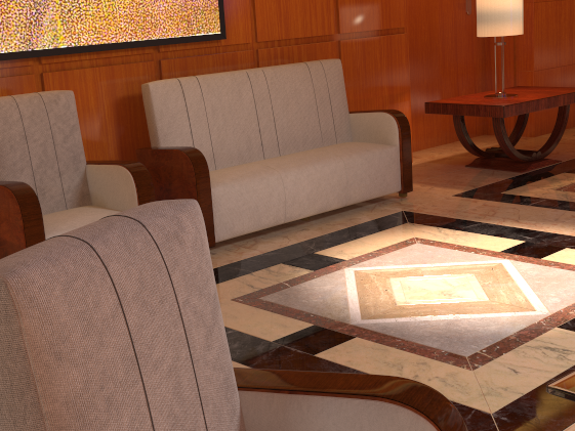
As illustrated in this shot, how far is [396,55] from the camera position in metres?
7.03

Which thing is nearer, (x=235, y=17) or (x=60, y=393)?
(x=60, y=393)

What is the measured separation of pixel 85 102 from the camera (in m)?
5.22

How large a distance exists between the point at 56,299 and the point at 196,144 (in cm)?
404

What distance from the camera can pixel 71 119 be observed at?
15.3 feet

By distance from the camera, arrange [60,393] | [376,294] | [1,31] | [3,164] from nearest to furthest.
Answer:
[60,393]
[376,294]
[3,164]
[1,31]

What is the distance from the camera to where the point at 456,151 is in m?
7.82

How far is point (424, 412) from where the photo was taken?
1.64 m

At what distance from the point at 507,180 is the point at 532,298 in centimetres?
261

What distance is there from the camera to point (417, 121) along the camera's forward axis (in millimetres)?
7894

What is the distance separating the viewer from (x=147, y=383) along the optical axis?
1480 millimetres

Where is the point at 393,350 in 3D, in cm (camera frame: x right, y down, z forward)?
(40, 52, 347)

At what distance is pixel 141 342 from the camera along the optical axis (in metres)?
1.48

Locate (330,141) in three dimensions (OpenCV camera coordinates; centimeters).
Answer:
(29, -49, 608)

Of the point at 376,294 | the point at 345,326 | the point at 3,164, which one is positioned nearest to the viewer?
the point at 345,326

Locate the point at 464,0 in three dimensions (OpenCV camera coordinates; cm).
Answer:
(159, -193, 815)

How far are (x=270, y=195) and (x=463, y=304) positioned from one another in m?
1.63

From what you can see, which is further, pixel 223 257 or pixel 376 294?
pixel 223 257

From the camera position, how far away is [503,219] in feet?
17.6

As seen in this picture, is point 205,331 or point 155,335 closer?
point 155,335

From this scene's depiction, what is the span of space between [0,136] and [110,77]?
106 centimetres

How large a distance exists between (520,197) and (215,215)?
2115mm

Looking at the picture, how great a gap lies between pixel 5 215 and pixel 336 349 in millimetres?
1690
